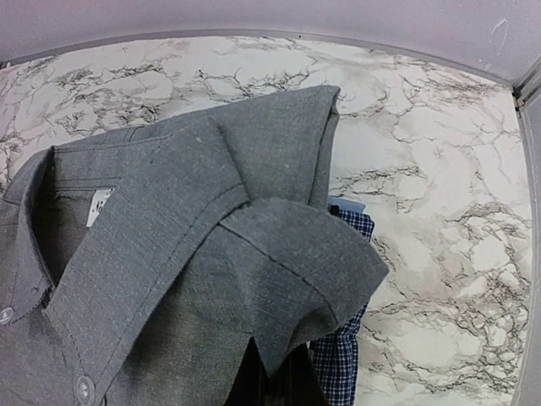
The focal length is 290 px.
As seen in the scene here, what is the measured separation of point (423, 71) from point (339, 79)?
0.414 ft

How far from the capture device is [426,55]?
0.34 meters

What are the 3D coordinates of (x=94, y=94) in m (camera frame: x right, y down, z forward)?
(-0.264, -0.166, 0.382)

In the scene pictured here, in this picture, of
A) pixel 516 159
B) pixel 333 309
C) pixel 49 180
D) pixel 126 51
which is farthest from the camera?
pixel 126 51

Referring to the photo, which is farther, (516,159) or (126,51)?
(126,51)

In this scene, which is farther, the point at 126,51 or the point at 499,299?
the point at 126,51

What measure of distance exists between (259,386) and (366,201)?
255 millimetres

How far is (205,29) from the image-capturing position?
1.283ft

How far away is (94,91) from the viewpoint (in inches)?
15.08

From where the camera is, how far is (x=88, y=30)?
1.345 feet

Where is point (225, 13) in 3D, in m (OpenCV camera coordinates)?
(-0.056, -0.274, 0.364)

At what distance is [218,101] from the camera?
1.137 ft

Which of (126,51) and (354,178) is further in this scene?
(126,51)

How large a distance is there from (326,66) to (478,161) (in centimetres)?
22.9

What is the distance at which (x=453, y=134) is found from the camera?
0.30m

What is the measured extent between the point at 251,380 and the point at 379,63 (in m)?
0.39

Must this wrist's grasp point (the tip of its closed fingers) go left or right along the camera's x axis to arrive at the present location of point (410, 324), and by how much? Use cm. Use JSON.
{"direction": "right", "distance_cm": 14.7}

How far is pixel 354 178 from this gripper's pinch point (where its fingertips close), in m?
0.24

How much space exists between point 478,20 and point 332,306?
1.376ft

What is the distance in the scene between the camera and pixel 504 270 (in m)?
0.25

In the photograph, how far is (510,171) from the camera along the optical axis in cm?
28.0

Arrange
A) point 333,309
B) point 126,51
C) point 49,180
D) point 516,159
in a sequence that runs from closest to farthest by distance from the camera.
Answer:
point 333,309, point 49,180, point 516,159, point 126,51

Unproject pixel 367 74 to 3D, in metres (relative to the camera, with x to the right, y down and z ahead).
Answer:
(0.135, -0.164, 0.338)

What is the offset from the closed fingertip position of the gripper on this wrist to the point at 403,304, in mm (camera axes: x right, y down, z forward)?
(140, 52, 164)

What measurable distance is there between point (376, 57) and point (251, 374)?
0.40 metres

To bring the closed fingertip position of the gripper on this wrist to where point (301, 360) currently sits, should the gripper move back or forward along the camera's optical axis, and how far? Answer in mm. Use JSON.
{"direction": "back", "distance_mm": 20}

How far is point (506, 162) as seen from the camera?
283 millimetres
